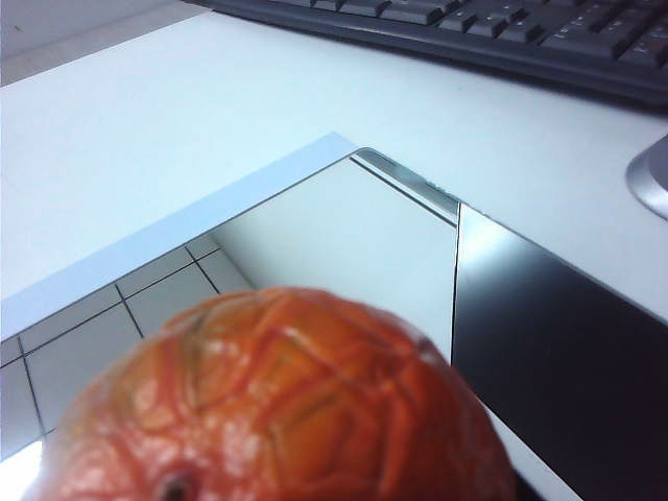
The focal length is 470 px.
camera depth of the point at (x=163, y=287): 180 mm
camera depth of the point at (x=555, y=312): 151 mm
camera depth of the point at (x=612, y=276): 160 mm
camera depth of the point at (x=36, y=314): 178 mm
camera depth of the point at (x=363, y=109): 263 mm
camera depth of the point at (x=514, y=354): 142 mm
